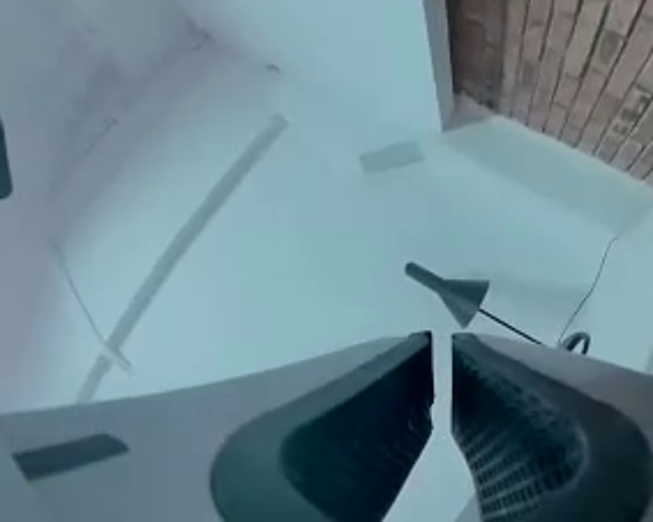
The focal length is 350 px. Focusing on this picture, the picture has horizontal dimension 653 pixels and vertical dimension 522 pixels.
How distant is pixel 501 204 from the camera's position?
99.4 centimetres

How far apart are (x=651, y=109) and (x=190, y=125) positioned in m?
1.715

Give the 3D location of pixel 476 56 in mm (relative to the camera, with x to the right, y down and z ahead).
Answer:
(371, -527, 737)

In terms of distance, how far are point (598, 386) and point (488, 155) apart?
989 millimetres

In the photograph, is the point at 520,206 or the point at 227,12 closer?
the point at 520,206

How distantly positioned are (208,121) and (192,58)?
1.604 ft

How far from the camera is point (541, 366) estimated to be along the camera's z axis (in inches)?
3.12

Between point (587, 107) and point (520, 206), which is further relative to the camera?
point (520, 206)

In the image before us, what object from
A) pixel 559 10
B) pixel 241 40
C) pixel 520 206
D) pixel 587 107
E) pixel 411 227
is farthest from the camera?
pixel 241 40

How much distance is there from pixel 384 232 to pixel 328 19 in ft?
2.223

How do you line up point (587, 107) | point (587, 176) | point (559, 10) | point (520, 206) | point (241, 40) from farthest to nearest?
1. point (241, 40)
2. point (520, 206)
3. point (587, 176)
4. point (587, 107)
5. point (559, 10)

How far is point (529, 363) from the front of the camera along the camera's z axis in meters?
0.082

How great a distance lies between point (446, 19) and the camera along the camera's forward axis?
62.8 centimetres

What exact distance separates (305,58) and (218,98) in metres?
0.551

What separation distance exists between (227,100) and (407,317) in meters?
1.193

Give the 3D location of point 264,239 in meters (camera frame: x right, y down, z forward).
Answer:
(-0.226, -0.075, 1.317)

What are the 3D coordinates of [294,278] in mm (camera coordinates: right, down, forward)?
(-109, 59, 1237)

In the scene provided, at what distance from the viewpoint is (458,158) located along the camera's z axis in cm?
95.1

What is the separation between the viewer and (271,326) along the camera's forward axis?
4.046 feet

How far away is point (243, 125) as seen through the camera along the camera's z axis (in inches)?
55.44

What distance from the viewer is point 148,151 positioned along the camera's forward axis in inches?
62.70

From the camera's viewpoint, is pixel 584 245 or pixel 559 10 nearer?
pixel 559 10

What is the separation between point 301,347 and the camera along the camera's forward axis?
117.7 cm
